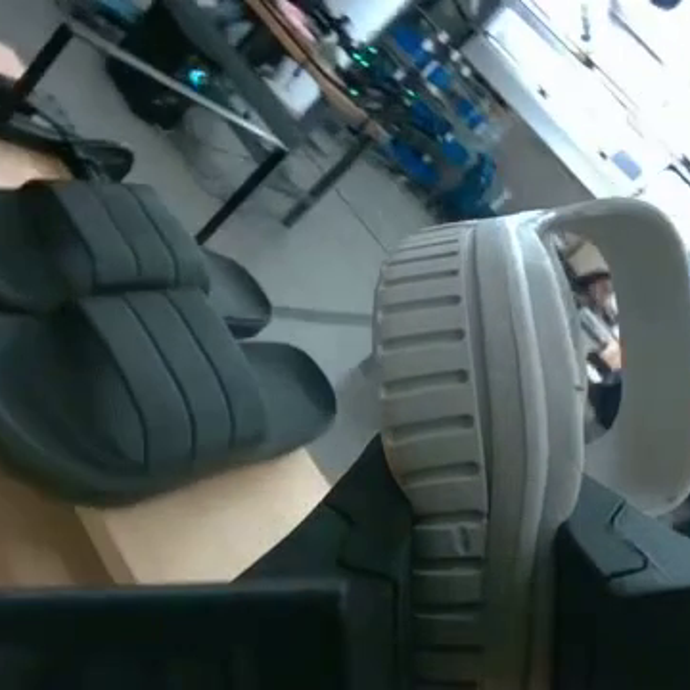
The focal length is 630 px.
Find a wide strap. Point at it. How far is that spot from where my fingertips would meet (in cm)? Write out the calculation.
Where the fingertips would meet: pixel (469, 446), depth ~ 10.9 cm
Wide strap: pixel (192, 395), depth ~ 32.4 cm
Ahead = object depth - fingertip depth = 32.4 - 10.9 = 21.5 cm
Right of the fingertips ~ -12.2 cm
Down from the fingertips ~ 1.1 cm
Distance = sqrt(ahead**2 + right**2 + down**2) = sqrt(21.5**2 + (-12.2)**2 + 1.1**2) = 24.7 cm
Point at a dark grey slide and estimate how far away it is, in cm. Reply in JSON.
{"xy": [108, 393], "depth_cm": 29.3}
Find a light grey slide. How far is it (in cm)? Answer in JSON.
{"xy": [478, 355], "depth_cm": 7.9}
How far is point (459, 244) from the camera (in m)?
0.088
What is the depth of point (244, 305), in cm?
50.3
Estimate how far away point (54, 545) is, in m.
0.319
